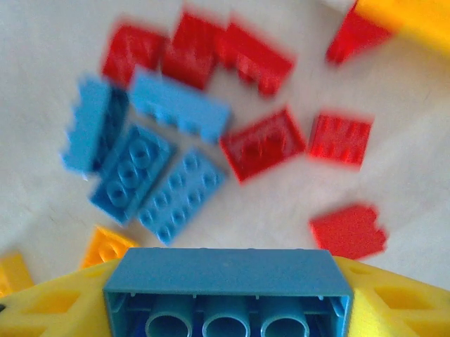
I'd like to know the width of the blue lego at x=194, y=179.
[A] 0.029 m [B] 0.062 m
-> A
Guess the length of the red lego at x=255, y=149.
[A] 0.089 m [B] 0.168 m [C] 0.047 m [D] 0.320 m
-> C
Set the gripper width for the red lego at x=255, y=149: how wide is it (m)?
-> 0.028 m
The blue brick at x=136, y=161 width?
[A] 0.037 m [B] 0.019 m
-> A
